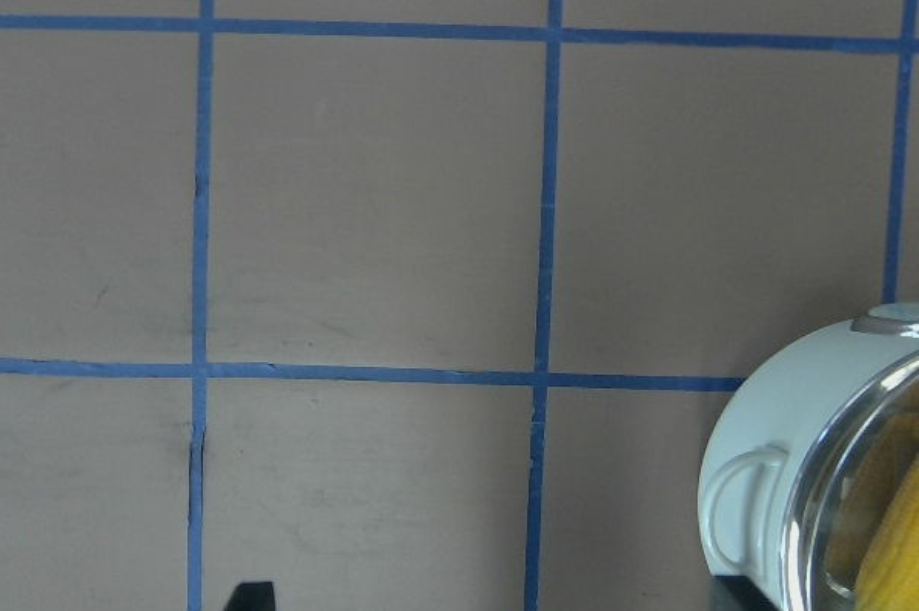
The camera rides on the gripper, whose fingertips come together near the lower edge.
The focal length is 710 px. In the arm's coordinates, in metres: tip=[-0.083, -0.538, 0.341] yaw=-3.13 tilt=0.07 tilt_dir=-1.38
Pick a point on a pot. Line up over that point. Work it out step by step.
Pot: at (766, 475)
Where the gripper would land: (455, 404)
Error right in the image: about 0.168 m
Error up in the image: about -0.027 m
Image right, in the arm's axes = (cos(yaw), sin(yaw)) = (cos(-3.13), sin(-3.13)) = (-1.000, -0.012)
Image up, in the arm's axes = (-sin(yaw), cos(yaw)) = (0.012, -1.000)
Move = error right * image right + error up * image up = 0.168 * (-1.000, -0.012) + (-0.027) * (0.012, -1.000) = (-0.168, 0.025) m
Target = tip + move = (-0.083, -0.538) + (-0.168, 0.025) = (-0.251, -0.513) m
Length of the move = sqrt((-0.168)^2 + 0.025^2) = 0.170 m
Lined up before moving (within 0.02 m)? 0.170 >= 0.02, so no
